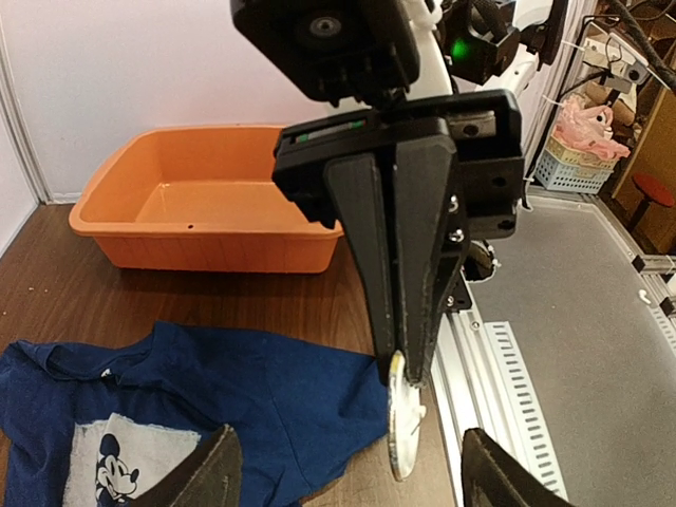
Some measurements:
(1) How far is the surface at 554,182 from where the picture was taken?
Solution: I'd estimate 0.694m.
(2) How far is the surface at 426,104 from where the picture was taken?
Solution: I'd estimate 0.122m.
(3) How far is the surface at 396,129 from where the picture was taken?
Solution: I'd estimate 0.120m.
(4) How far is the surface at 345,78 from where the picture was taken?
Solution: I'd estimate 0.086m.
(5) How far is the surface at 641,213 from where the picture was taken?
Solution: I'd estimate 1.789m.
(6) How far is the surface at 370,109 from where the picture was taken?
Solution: I'd estimate 0.132m.
